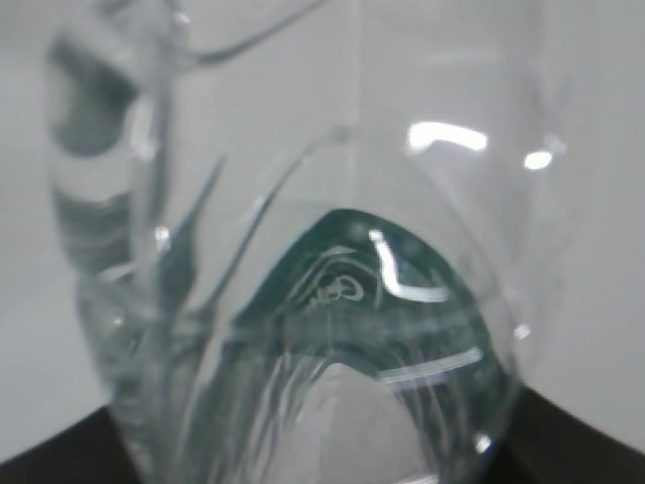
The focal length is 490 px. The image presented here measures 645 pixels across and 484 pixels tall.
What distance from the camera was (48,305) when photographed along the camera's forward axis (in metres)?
0.224

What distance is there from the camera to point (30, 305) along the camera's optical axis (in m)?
0.214

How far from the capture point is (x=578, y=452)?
0.206 ft

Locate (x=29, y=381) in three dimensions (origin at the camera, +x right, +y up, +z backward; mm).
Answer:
(-132, -70, -223)

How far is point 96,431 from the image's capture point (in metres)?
0.071

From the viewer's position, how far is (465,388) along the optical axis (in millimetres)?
85

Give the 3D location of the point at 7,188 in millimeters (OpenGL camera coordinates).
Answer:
(-127, 14, -200)

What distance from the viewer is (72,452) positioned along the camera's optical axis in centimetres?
6.5

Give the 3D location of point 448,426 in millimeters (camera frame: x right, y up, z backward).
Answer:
(22, -36, -88)

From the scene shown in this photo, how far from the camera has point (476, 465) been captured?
0.072 meters

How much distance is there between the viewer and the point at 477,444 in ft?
0.236

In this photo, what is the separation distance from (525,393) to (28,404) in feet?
0.744

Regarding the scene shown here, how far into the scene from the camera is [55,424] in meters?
0.246
